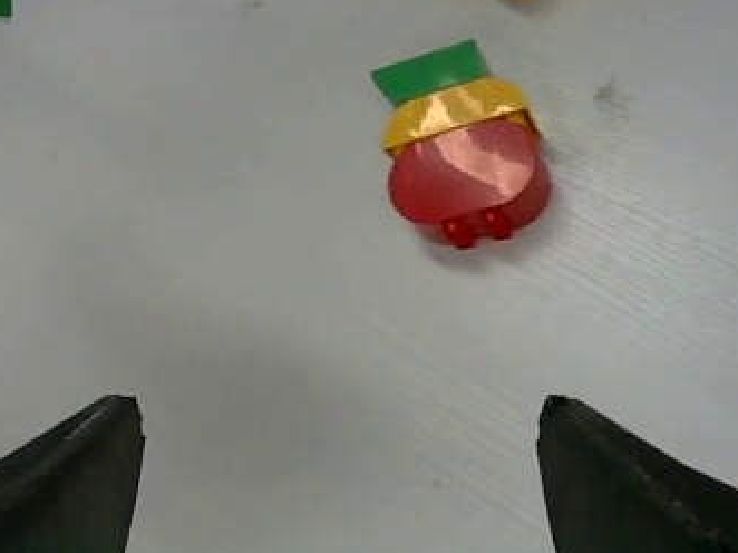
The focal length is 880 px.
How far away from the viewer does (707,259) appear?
1.130ft

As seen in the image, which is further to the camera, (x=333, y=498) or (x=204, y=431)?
(x=204, y=431)

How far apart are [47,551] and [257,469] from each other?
289 mm

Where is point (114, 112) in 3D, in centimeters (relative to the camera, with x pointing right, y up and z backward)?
(-13.8, 8.9, -47.3)

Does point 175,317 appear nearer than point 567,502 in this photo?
No

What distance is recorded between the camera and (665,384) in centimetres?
33.8

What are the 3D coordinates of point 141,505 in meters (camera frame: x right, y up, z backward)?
(-0.106, -0.107, -0.405)

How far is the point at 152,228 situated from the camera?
444 millimetres

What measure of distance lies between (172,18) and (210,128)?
0.246ft

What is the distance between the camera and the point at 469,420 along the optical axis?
0.361 meters

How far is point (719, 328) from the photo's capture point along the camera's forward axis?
33.7 cm

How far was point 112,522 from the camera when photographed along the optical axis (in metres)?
0.133

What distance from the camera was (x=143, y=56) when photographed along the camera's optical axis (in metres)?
0.475

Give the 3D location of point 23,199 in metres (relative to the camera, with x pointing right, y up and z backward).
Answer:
(-0.192, 0.043, -0.481)

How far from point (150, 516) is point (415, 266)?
0.168 meters

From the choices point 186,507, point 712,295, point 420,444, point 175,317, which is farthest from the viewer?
point 175,317

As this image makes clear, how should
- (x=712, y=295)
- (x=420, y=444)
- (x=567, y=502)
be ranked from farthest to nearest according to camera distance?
(x=420, y=444) > (x=712, y=295) > (x=567, y=502)

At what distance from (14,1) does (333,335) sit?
0.307m

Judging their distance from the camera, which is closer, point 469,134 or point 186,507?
point 469,134

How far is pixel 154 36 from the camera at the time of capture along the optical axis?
1.563 feet

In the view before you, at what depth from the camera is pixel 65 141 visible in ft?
1.576

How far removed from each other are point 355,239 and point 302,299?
0.037 metres

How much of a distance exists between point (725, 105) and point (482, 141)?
99 mm
